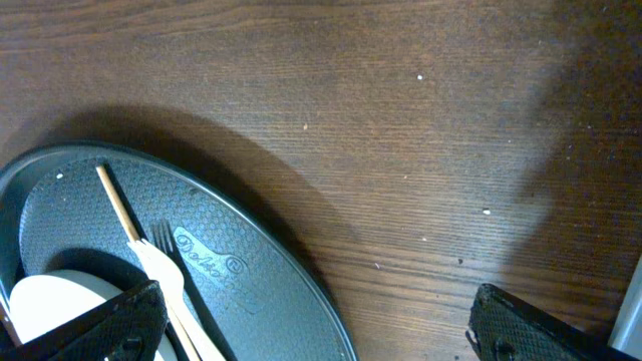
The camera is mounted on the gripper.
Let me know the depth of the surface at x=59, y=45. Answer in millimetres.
approximately 218 mm

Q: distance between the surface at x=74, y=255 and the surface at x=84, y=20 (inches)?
approximately 7.9 in

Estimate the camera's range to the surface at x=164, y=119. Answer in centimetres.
approximately 21.3 cm

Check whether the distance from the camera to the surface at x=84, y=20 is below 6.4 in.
no

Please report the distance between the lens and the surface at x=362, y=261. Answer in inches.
approximately 8.1 in

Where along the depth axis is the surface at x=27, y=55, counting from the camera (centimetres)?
approximately 22.9 cm

